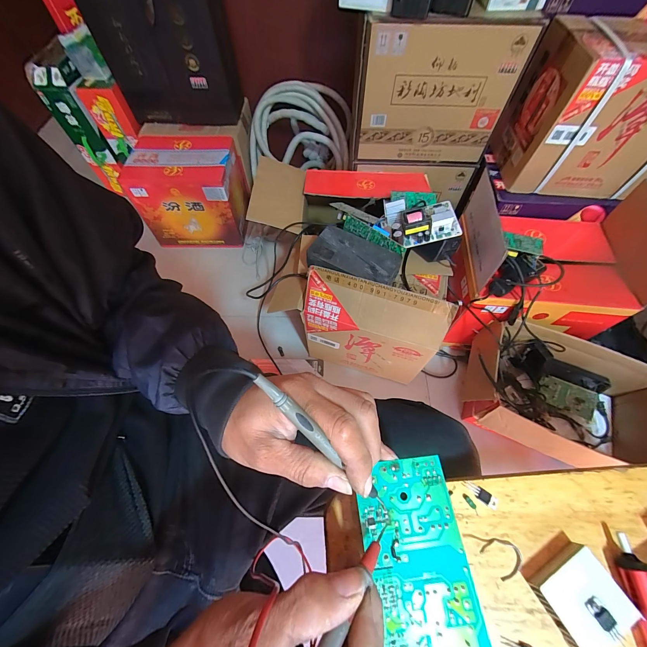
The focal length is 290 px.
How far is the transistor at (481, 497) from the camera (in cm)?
25.7
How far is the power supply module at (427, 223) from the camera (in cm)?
65.1
